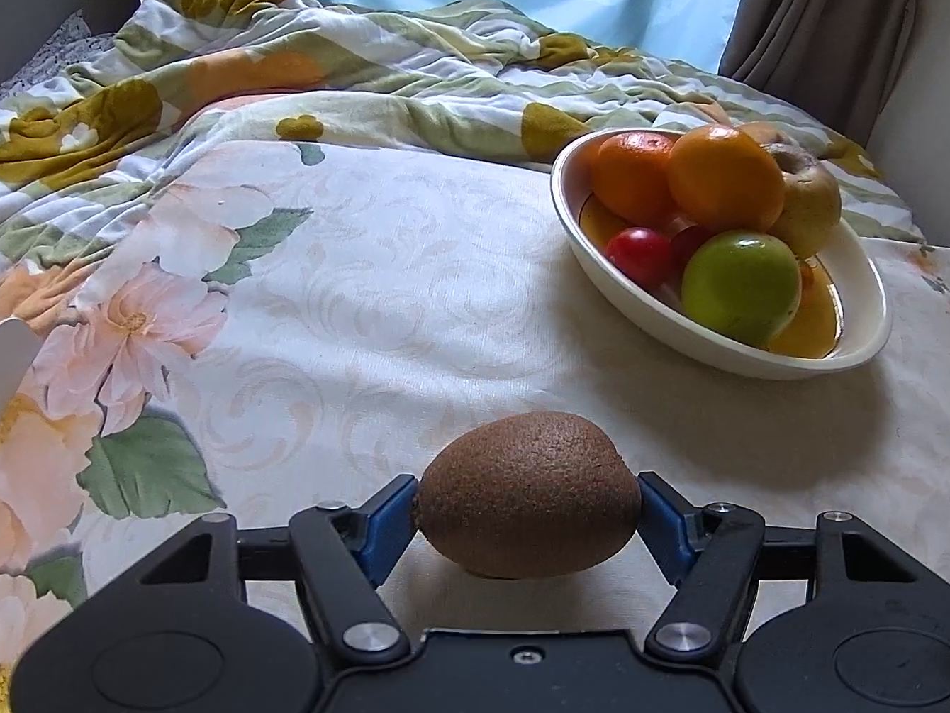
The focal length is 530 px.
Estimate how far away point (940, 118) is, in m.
0.821
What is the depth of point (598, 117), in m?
0.784
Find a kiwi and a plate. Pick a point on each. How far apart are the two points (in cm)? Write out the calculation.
Kiwi: pixel (532, 494), depth ≈ 11.7 cm
Plate: pixel (867, 321), depth ≈ 23.7 cm
Difference across the image ≈ 18.5 cm
Depth difference = 23.7 - 11.7 = 12.0 cm
Distance = √(difference across the image² + depth difference²) = √(18.5² + 12.0²) = 22.1 cm
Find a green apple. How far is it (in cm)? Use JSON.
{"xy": [741, 286], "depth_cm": 20.0}
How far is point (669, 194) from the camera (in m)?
0.250
